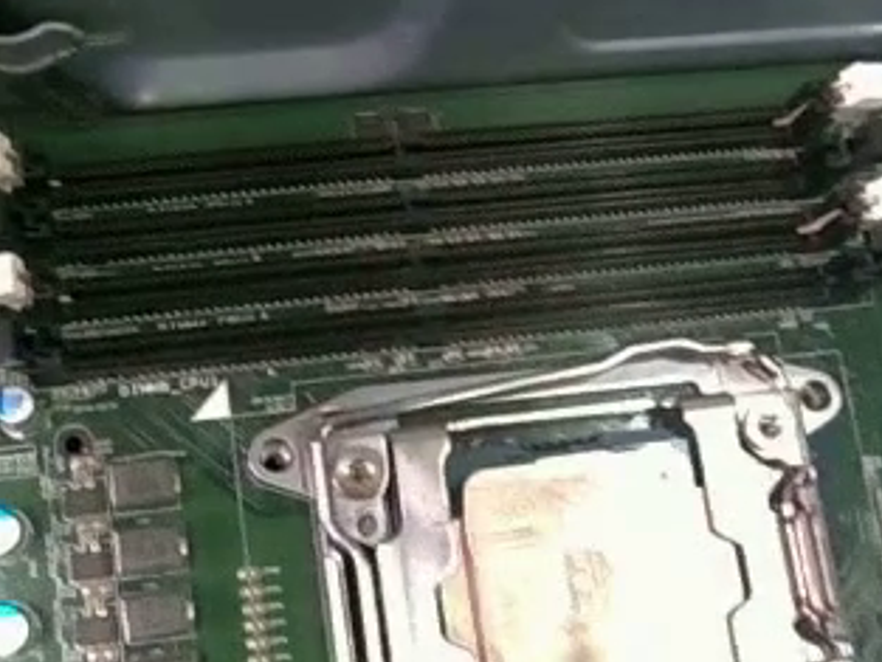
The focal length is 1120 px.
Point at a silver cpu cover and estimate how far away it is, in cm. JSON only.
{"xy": [576, 559], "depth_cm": 17.6}
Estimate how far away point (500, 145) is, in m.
0.196
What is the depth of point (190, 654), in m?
0.172
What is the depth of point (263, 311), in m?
0.188
